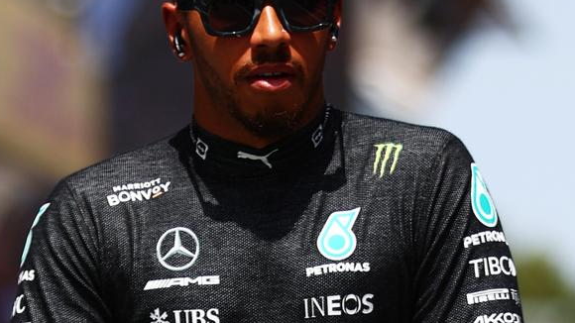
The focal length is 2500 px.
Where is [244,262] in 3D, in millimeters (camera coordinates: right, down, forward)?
(-64, 149, 3707)

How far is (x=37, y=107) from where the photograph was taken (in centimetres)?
2761

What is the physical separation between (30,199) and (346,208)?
2441 cm

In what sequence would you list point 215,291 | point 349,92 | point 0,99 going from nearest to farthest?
point 215,291
point 349,92
point 0,99

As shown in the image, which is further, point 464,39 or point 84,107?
point 464,39

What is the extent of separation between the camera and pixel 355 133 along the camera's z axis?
12.7 ft

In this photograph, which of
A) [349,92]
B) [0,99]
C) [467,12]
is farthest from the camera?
[467,12]

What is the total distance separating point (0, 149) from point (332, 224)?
2314cm

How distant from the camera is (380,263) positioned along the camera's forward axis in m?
3.71

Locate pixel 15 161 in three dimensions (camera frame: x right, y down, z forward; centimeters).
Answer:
(-296, 1, 2727)

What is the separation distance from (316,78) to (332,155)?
0.13m

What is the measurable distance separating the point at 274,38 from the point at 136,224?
1.22ft

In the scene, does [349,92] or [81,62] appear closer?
[349,92]

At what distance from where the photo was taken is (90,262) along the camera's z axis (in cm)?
376

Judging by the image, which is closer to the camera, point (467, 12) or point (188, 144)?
point (188, 144)

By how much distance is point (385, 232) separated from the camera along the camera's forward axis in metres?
3.73

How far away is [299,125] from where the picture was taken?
3752 mm

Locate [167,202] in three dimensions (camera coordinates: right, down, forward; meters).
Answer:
(-0.18, 0.06, 3.79)

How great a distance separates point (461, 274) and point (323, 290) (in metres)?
0.21

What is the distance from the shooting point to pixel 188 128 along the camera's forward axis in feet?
12.9

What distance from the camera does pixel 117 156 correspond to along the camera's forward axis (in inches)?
156

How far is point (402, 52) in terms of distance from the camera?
3632cm

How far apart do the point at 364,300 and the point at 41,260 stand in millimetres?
503
